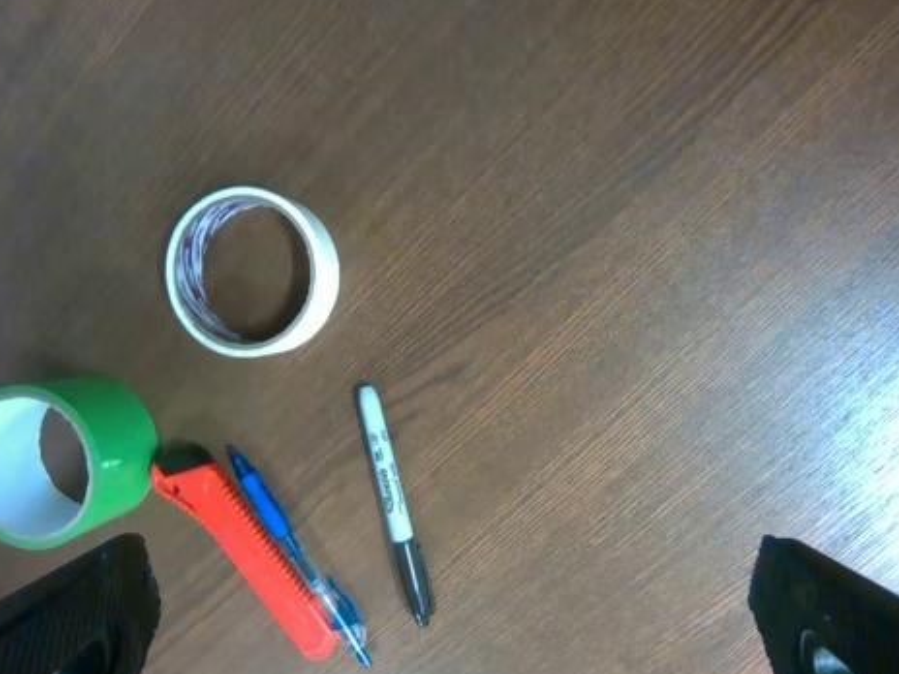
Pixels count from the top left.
Question: For a person standing opposite the camera and facing it, which side of the white tape roll at x=204, y=219 is the green tape roll at x=24, y=512 on from their point of view, left or right?
Answer: Right

Question: After a horizontal flip of the picture, would the white tape roll at x=204, y=219 sit further to the left or right than the green tape roll at x=24, y=512?
Answer: Left

Question: To crop the white tape roll at x=204, y=219 out of the photo while keeping the green tape roll at x=24, y=512, which edge should you trim from: bottom or top?
Answer: Top

